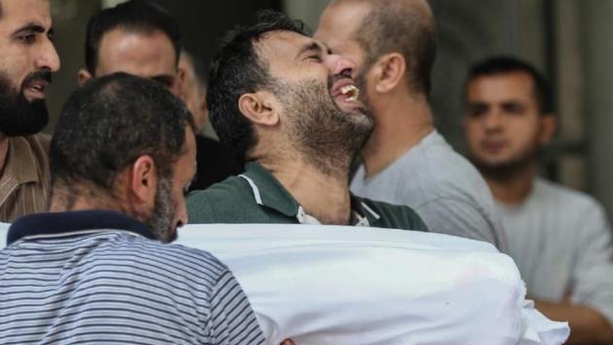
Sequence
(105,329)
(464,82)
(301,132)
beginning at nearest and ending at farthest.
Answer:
(105,329)
(301,132)
(464,82)

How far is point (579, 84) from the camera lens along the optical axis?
12551 mm

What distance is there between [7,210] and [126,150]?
49.5 inches

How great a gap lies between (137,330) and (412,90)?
285 cm

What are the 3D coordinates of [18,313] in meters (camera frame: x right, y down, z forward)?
(-0.46, 0.22, 4.84)

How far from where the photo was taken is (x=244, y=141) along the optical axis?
6303 millimetres

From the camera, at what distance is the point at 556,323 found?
5811mm

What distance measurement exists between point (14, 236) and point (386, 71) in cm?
255

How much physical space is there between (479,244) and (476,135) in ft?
15.0

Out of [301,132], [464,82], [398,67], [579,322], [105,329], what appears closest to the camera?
[105,329]

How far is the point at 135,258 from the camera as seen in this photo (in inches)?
189

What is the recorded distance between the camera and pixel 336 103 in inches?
244

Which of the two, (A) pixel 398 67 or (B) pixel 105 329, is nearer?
(B) pixel 105 329

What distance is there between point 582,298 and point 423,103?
2.02 meters

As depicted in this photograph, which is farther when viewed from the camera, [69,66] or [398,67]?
[69,66]

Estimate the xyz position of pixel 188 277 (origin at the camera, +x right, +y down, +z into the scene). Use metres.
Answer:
(-0.19, 0.17, 4.83)

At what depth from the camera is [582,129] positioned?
41.6 ft

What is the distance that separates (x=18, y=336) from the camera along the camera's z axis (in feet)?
15.8

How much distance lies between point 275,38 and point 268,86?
0.58 ft

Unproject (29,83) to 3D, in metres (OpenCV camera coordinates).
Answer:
(-0.57, -0.18, 6.28)

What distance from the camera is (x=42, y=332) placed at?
189 inches

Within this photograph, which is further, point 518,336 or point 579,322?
point 579,322

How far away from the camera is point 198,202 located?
237 inches
